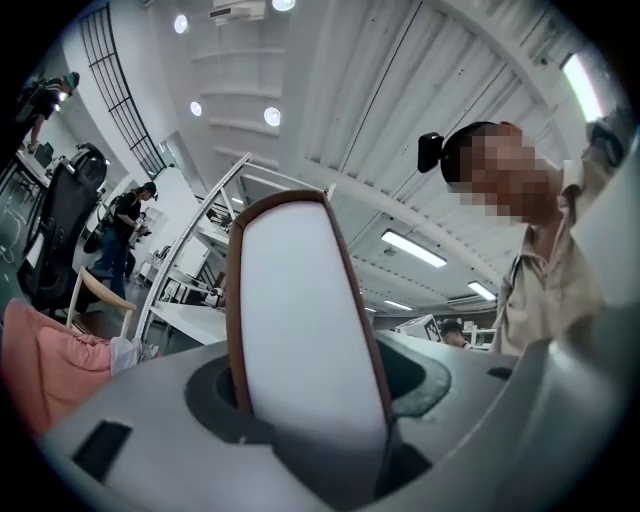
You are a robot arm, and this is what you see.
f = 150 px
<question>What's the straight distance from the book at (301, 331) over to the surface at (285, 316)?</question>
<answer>I get 1.2 cm.</answer>
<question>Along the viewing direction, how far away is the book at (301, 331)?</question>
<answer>Approximately 7.3 cm.</answer>
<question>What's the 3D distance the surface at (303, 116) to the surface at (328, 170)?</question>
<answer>I'd say 73.6 cm.</answer>
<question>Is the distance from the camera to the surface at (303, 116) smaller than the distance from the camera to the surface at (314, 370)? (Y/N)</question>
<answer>N</answer>
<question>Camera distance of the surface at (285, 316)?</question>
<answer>Somewhere near 7.6 cm.</answer>
